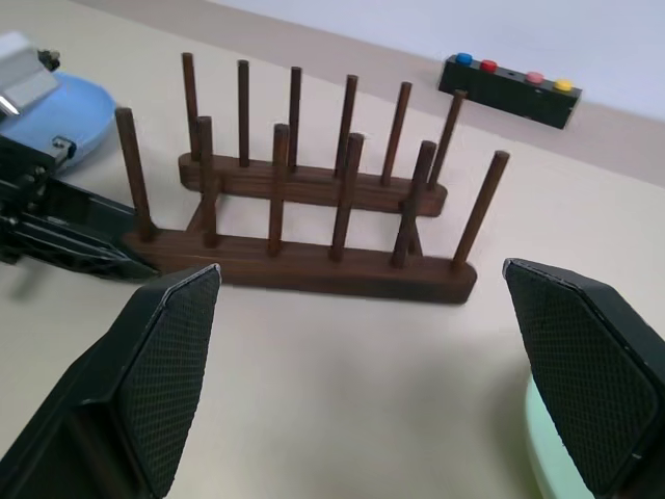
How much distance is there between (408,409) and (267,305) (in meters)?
0.098

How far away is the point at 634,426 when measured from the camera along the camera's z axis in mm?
61

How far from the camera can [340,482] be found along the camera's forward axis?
174 mm

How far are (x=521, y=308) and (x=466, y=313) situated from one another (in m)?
0.165

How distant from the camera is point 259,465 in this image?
0.581 feet

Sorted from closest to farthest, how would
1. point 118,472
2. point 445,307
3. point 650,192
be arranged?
1. point 118,472
2. point 445,307
3. point 650,192

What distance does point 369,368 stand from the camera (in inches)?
8.59

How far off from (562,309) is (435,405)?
0.143 m

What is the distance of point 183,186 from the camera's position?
0.333 meters

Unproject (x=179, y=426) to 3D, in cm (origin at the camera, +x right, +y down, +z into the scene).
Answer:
(-2.7, 3.3, 7.5)

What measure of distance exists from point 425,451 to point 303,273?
11.6cm

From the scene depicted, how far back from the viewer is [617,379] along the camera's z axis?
0.064 m

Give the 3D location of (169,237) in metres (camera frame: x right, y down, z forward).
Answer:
(-0.097, -0.006, 0.253)

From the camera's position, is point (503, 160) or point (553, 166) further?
point (553, 166)

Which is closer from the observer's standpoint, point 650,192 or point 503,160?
point 503,160

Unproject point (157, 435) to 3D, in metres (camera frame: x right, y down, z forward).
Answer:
(-0.028, 0.031, 0.067)

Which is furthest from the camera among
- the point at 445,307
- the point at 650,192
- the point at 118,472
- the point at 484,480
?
the point at 650,192

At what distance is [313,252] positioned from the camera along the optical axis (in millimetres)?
261

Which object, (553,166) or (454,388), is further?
(553,166)

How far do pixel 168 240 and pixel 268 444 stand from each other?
0.135 metres

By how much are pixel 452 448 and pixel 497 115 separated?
1.515ft

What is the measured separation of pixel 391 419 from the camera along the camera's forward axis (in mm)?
198

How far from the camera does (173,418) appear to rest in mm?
73
